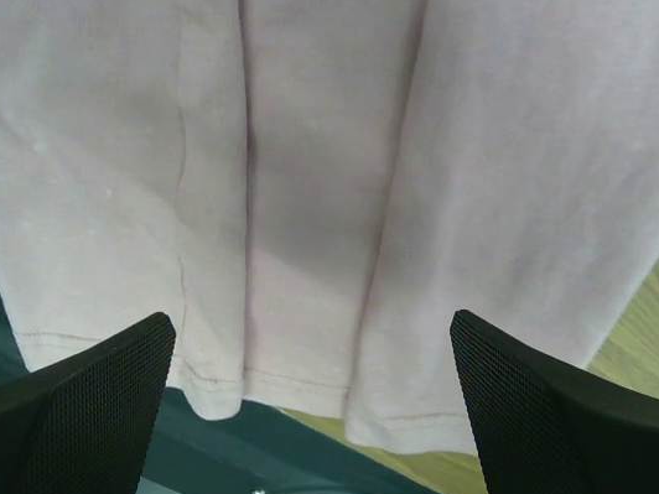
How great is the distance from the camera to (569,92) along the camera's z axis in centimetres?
14.6

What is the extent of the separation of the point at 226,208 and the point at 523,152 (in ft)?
0.341

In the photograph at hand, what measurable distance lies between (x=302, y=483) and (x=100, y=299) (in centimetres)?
17.5

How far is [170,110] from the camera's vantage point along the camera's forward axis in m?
0.158

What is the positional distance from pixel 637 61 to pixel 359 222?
0.097m

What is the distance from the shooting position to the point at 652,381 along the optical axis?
219mm

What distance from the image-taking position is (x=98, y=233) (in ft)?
0.618

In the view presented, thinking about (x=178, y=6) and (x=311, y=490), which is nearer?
(x=178, y=6)

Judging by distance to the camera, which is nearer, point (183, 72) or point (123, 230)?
point (183, 72)

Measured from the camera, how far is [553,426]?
0.271 ft

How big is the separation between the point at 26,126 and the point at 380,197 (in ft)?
0.408

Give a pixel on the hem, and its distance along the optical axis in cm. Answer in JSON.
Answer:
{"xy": [300, 384], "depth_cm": 23.2}

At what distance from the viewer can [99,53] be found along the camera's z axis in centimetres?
15.0

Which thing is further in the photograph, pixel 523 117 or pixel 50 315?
pixel 50 315

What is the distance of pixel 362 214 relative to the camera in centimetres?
17.7

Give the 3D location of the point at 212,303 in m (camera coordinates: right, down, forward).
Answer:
(-0.050, 0.024, 0.208)

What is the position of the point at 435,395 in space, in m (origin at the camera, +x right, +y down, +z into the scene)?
(0.051, 0.071, 0.233)

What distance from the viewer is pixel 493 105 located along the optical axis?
0.150 metres
